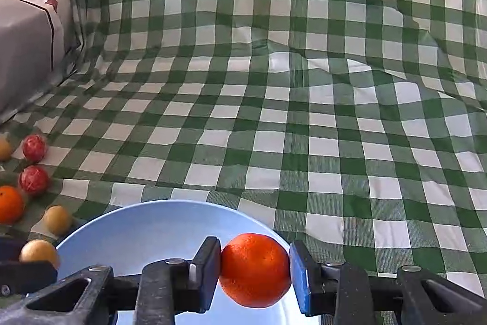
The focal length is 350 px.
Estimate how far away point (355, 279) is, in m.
0.09
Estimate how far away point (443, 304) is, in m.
0.07
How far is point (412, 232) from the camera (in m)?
0.29
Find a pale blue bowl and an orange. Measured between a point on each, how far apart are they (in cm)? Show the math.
Pale blue bowl: pixel (166, 225), depth ≈ 27.6 cm
Orange: pixel (255, 269), depth ≈ 12.0 cm
Offset in the image plane ≈ 7.3 cm
Depth offset = 27.6 - 12.0 = 15.6 cm
Distance = sqrt(offset in the image plane^2 + depth offset^2) = sqrt(7.3^2 + 15.6^2) = 17.2 cm
